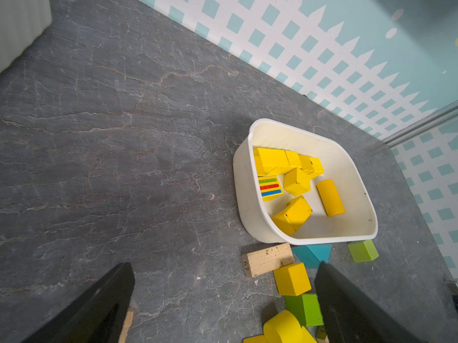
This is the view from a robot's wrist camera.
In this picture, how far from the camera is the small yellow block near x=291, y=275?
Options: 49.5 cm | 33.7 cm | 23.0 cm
23.0 cm
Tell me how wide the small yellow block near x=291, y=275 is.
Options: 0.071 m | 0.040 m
0.040 m
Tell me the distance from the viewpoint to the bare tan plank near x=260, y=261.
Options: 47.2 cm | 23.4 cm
23.4 cm
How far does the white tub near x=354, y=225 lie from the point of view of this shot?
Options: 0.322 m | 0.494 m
0.322 m
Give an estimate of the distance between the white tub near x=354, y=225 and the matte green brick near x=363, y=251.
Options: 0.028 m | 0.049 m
0.049 m
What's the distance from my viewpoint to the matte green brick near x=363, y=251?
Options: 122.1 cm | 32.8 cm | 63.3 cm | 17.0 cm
32.8 cm
